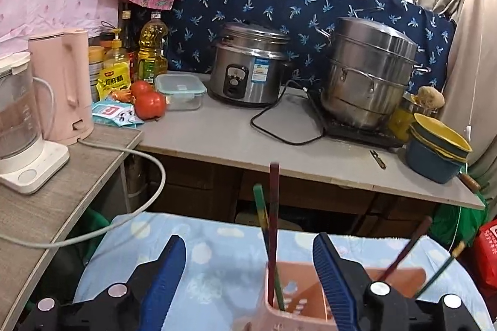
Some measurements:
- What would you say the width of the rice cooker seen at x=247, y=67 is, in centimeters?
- 23.0 cm
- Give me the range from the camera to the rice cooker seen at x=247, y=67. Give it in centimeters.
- 75.4 cm
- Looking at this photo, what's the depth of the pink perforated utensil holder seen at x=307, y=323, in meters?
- 0.188 m
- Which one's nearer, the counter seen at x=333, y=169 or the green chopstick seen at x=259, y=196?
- The green chopstick
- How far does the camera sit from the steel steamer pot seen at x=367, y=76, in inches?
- 25.4 in
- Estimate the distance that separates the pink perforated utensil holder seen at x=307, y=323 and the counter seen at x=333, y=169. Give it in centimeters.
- 47.6 cm
